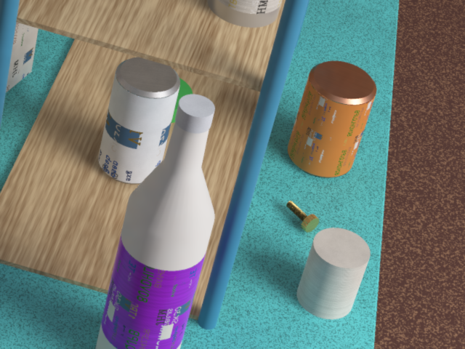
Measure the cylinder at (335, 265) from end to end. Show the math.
Actual size ~ 8.9 cm
Opposite edges: (319, 316), (347, 230)
Size in the image = sqrt((347 - 319)**2 + (316 - 230)**2) = 90 px
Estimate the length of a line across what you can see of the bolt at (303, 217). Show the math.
Actual size ~ 4.0 cm
Opposite edges: (286, 203), (315, 227)
Size in the image = sqrt((315 - 286)**2 + (227 - 203)**2) = 38 px
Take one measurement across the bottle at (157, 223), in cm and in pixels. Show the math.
Actual size ~ 7.4 cm
Opposite edges: (125, 216), (209, 235)
Size in the image = sqrt((209 - 125)**2 + (235 - 216)**2) = 86 px
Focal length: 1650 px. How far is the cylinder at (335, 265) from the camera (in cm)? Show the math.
Depth = focal length * actual size / size in the image = 1650 * 8.9 / 90 = 163.2 cm
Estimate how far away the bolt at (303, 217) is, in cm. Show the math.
Depth = focal length * actual size / size in the image = 1650 * 4.0 / 38 = 173.7 cm
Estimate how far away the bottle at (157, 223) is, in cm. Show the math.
Depth = focal length * actual size / size in the image = 1650 * 7.4 / 86 = 142.0 cm
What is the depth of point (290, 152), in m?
1.80
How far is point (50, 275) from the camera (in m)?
1.59
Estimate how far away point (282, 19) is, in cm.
135.9
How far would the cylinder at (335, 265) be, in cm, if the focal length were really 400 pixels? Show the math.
Depth = focal length * actual size / size in the image = 400 * 8.9 / 90 = 39.6 cm
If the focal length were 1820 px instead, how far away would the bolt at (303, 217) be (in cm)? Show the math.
Depth = focal length * actual size / size in the image = 1820 * 4.0 / 38 = 191.6 cm
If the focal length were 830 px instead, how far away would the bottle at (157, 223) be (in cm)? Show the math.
Depth = focal length * actual size / size in the image = 830 * 7.4 / 86 = 71.4 cm
